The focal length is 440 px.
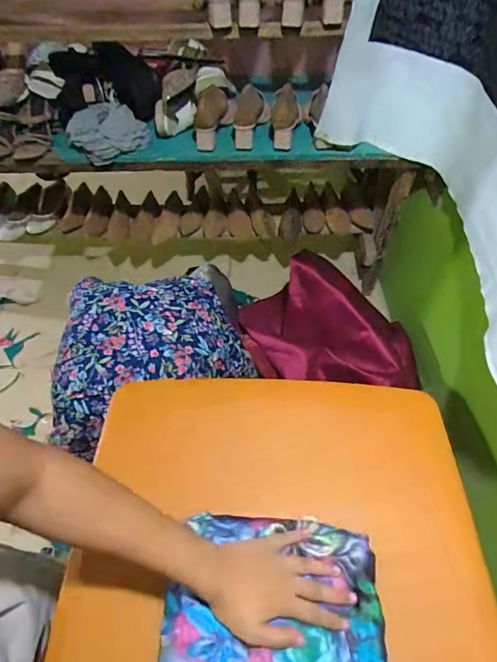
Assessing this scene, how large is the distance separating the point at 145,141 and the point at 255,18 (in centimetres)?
38.9

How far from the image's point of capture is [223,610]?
1.380ft

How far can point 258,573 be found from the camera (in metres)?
0.435

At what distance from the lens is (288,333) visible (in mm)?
1375

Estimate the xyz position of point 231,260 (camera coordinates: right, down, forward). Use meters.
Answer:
(-0.068, -0.290, 1.808)

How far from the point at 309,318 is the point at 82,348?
0.709 meters

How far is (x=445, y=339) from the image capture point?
1.222m

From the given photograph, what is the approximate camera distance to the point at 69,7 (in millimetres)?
1196

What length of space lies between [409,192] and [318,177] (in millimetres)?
898

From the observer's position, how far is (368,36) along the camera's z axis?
1053mm

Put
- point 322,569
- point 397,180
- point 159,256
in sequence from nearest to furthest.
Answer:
point 322,569
point 397,180
point 159,256

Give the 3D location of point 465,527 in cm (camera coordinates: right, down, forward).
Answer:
(33.0, 29.9, 67.2)

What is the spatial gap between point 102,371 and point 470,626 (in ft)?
2.336

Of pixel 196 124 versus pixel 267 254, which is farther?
pixel 267 254

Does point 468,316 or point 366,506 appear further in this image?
point 468,316

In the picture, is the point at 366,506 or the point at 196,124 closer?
the point at 366,506

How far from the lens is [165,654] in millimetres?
420

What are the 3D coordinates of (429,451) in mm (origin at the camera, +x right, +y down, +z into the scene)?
(279, 186, 680)

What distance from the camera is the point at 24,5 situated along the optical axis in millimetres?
1118

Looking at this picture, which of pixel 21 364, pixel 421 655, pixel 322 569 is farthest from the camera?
pixel 21 364

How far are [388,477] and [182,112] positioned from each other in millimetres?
1045

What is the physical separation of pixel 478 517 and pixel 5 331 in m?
1.611

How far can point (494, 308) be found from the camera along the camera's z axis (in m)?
0.844
